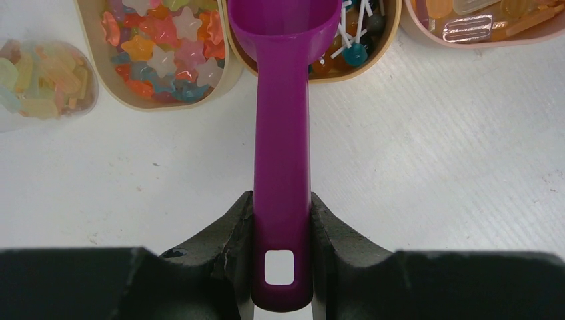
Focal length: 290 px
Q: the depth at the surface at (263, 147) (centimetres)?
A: 11.5
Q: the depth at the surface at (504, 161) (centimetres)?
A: 21.4
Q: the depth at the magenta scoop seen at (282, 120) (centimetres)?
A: 11.9
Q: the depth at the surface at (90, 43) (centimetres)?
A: 19.7
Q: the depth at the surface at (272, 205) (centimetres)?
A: 10.8
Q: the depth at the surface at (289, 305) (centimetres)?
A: 9.8
